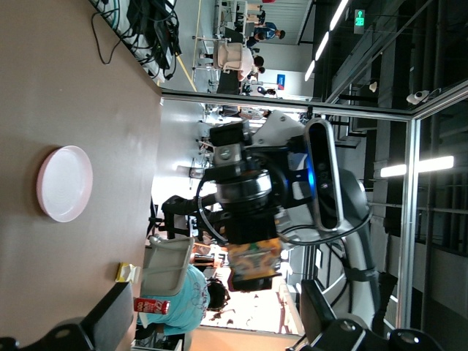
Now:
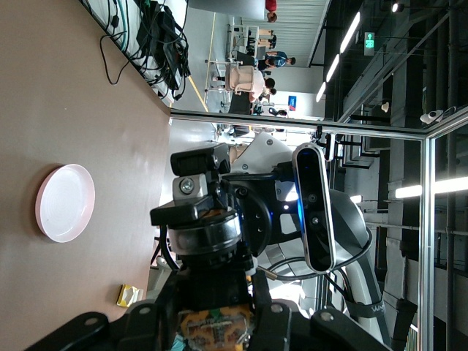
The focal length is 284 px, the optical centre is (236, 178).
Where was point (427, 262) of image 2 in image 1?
[408, 237]
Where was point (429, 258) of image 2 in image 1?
[410, 233]
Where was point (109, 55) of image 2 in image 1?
[101, 33]
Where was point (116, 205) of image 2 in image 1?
[112, 185]
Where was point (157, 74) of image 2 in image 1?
[148, 53]
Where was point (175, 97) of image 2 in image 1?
[167, 77]
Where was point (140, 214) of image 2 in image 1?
[134, 195]
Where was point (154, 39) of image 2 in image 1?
[145, 16]
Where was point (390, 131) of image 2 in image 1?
[377, 112]
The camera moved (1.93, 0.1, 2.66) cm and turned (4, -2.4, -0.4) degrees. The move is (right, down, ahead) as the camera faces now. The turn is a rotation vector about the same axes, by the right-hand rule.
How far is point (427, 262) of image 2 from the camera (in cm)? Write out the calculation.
In image 1: (408, 237)
Lens distortion: small
With the camera's turn undone = (408, 237) rotated by (-4, 2.4, 0.4) degrees = (427, 261)
Parallax in y = 261 - 262 = -1 px, too small to triangulate
Estimated depth ≈ 112.3 cm
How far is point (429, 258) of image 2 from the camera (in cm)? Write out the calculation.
In image 1: (410, 233)
Lens distortion: small
With the camera's turn undone = (410, 233) rotated by (-4, 2.4, 0.4) degrees = (429, 257)
Parallax in y = 257 - 258 = -1 px, too small to triangulate
Estimated depth ≈ 112.3 cm
